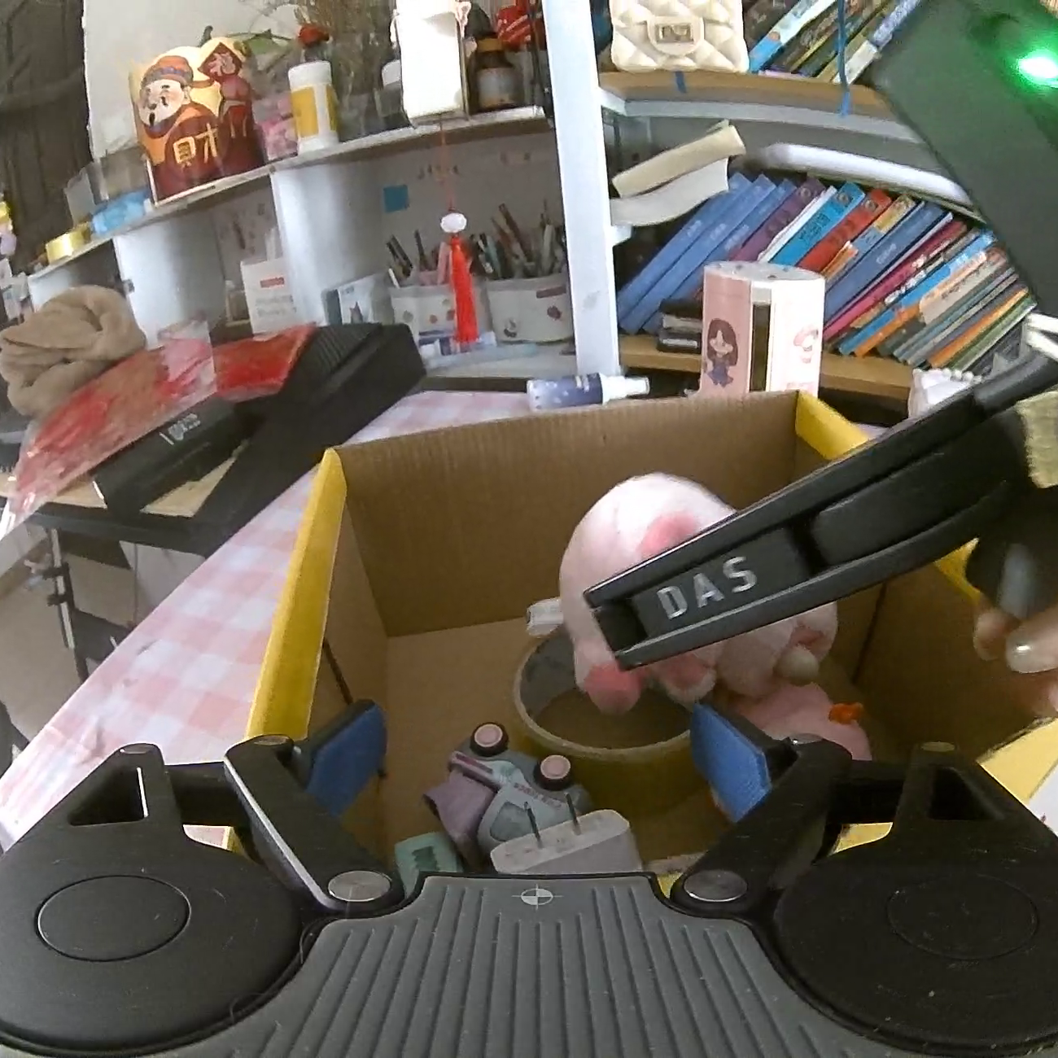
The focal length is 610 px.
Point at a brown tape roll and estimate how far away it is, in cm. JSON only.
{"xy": [634, 766], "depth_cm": 20.1}
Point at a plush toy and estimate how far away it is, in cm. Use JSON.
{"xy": [648, 516], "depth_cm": 19.9}
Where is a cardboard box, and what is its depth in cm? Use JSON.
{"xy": [430, 541], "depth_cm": 29.6}
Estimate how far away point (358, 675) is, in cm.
24.3
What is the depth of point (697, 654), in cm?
19.3
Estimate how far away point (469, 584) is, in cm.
31.5
